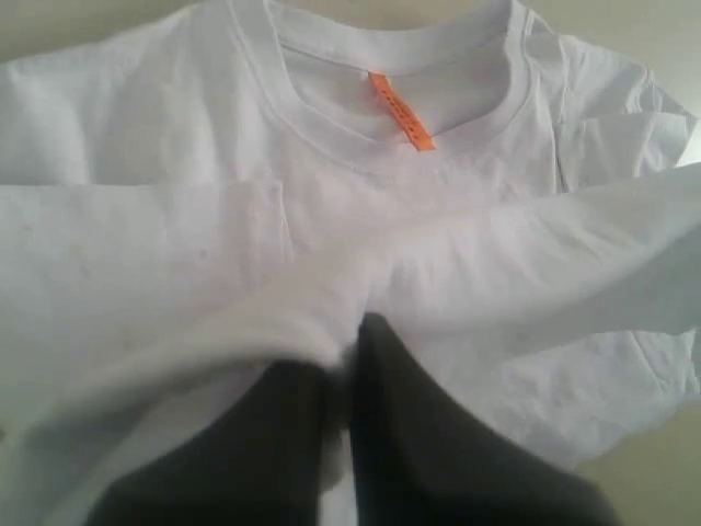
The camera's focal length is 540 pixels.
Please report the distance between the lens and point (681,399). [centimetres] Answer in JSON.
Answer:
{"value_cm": 37.5}
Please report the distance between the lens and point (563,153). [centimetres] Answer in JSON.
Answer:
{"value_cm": 36.3}
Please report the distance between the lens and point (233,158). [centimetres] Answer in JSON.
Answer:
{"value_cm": 25.0}
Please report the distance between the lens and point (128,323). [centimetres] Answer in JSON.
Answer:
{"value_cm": 21.9}
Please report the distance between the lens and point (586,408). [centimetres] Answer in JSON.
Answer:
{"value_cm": 33.4}
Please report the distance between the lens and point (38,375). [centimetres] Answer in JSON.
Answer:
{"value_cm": 20.3}
